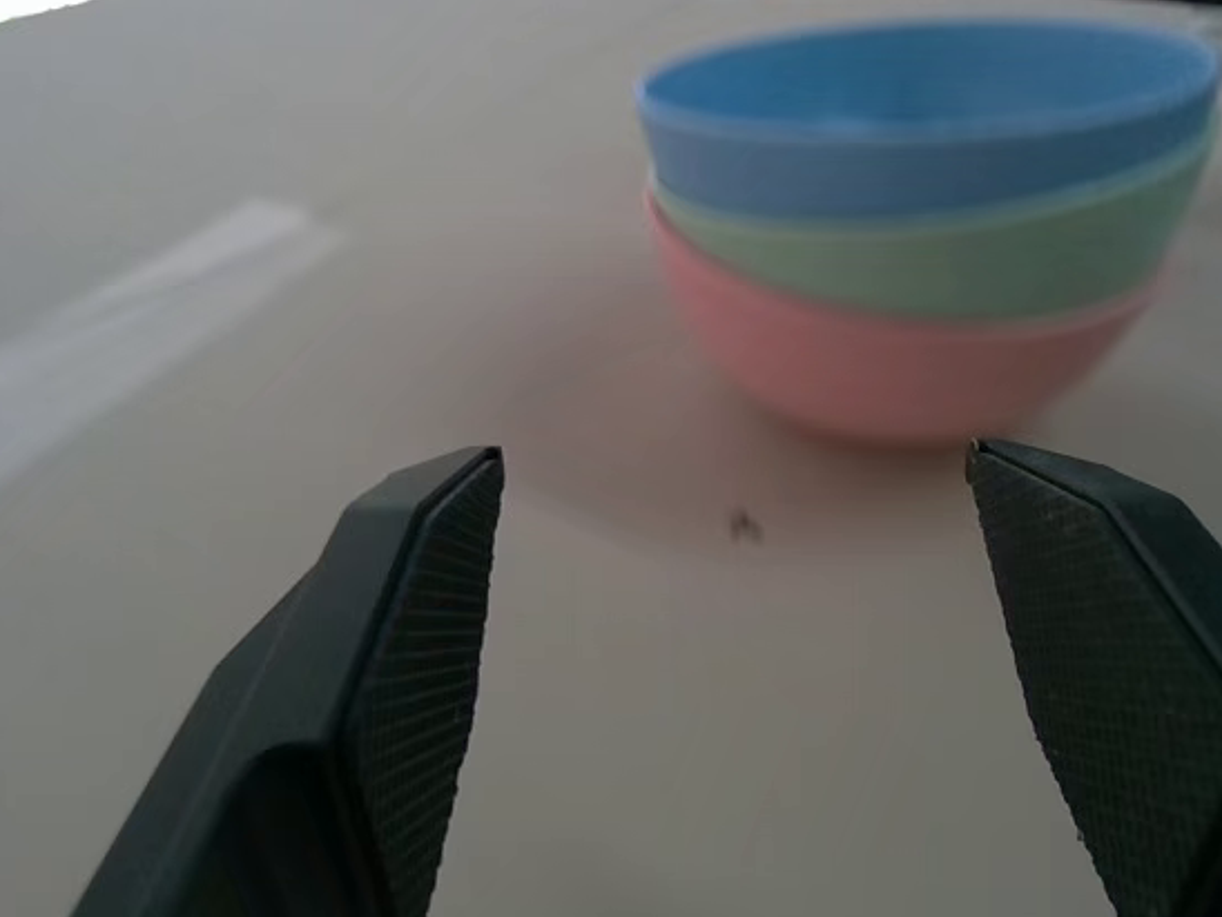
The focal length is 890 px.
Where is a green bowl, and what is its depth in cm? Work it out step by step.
Location: (926, 237)
Endpoints: (716, 259), (1180, 218)
Size in pixels = √((1180 − 716)² + (259 − 218)²) = 466 px
Real size ≈ 10.6 cm
Depth = focal length × real size ÷ size in pixels = 890 × 10.6 ÷ 466 = 20.2 cm
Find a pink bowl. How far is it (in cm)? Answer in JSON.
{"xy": [893, 351], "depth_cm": 20.2}
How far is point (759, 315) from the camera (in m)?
0.21
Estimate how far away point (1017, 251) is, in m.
0.18
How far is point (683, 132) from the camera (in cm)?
20.3
